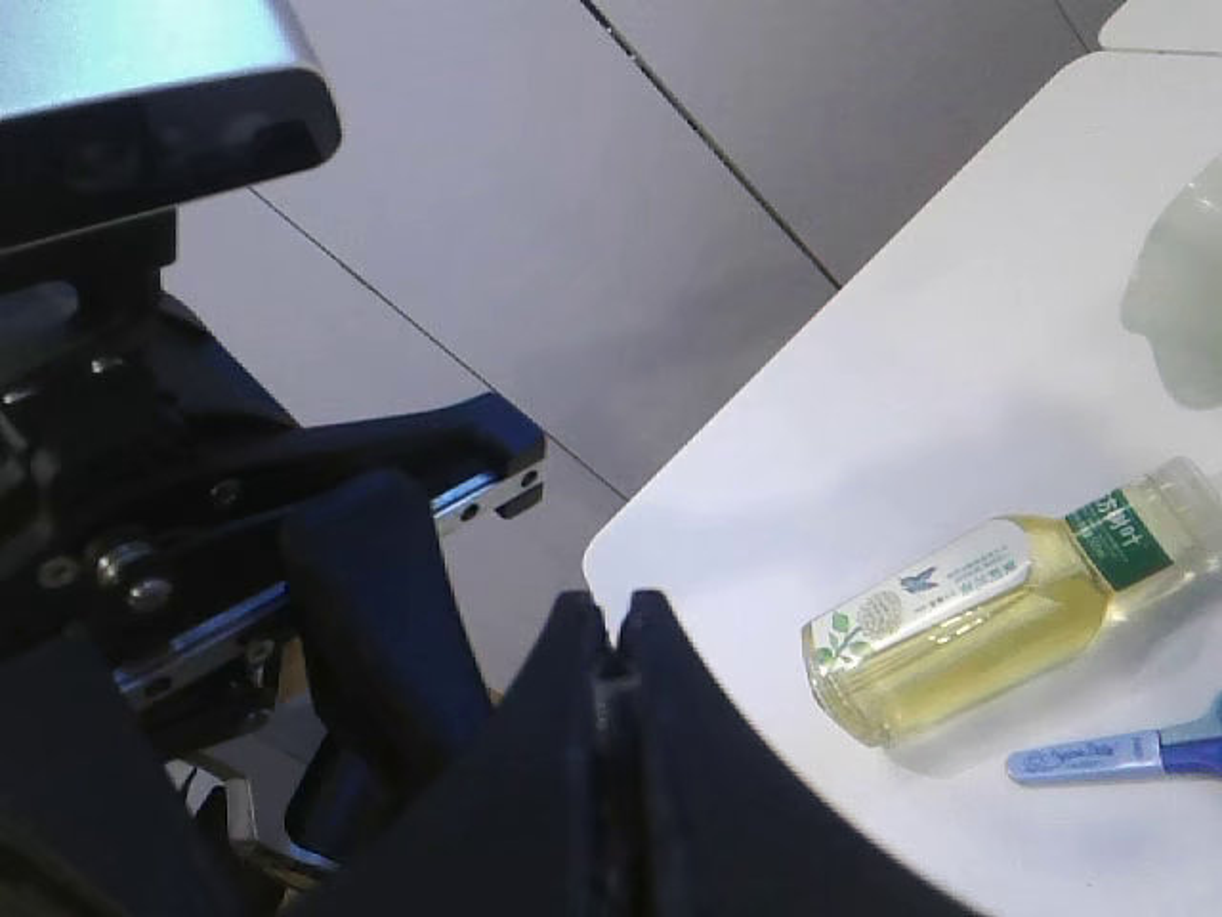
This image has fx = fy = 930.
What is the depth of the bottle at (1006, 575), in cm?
43.9
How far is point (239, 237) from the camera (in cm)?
120.5
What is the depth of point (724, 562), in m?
0.720
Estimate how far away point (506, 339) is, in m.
1.347
